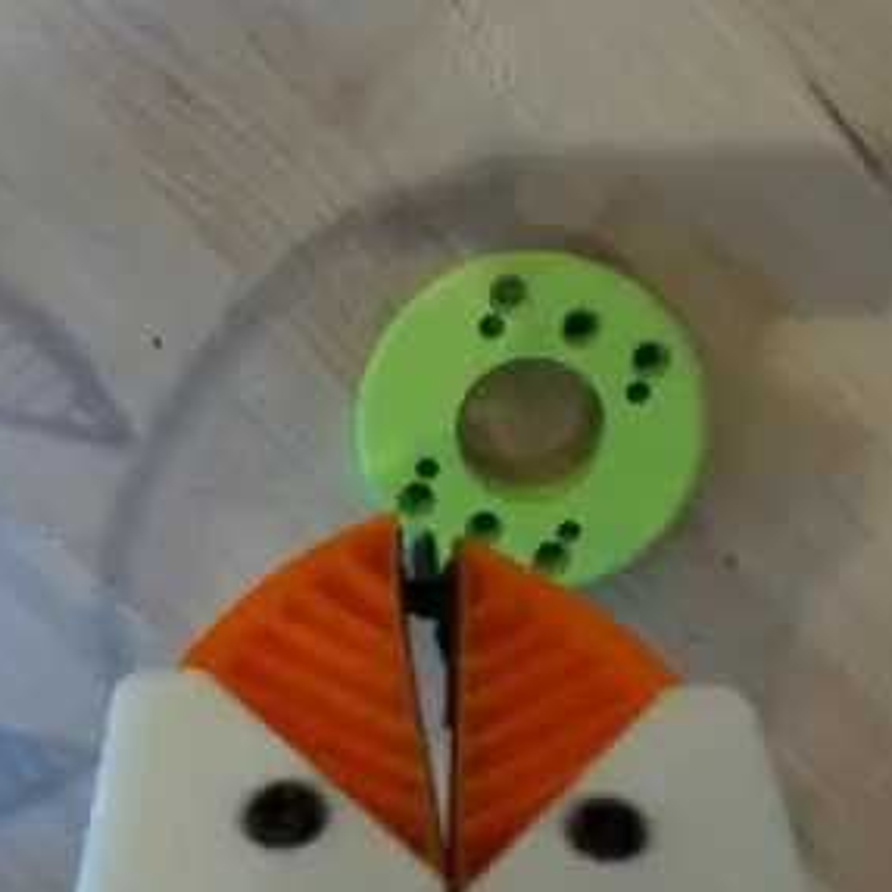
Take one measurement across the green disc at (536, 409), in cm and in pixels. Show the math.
Real size ≈ 8.6 cm
Edges: (369, 362), (699, 456)
Size in pixels = √((699 − 369)² + (456 − 362)²) = 343 px
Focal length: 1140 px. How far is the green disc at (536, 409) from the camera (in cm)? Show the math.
Distance from the camera = focal length × real size ÷ size in pixels = 1140 × 8.6 ÷ 343 = 28.6 cm
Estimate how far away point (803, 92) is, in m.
0.28
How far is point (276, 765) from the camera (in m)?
0.15
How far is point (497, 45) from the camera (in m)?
0.28
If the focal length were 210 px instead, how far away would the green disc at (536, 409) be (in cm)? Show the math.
Distance from the camera = focal length × real size ÷ size in pixels = 210 × 8.6 ÷ 343 = 5.3 cm
